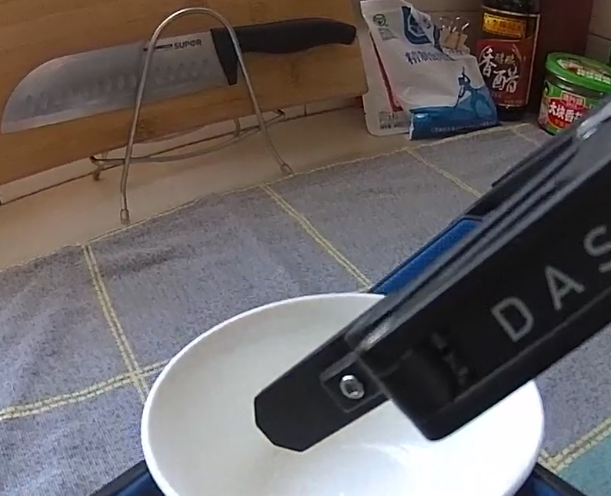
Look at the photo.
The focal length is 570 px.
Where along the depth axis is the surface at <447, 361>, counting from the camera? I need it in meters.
0.082 m

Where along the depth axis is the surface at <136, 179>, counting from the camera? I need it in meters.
0.489 m

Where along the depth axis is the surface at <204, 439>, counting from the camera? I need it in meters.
0.157 m

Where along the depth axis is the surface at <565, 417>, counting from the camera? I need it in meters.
0.261 m

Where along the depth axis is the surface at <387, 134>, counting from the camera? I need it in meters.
0.572 m

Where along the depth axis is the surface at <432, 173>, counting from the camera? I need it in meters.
0.493 m

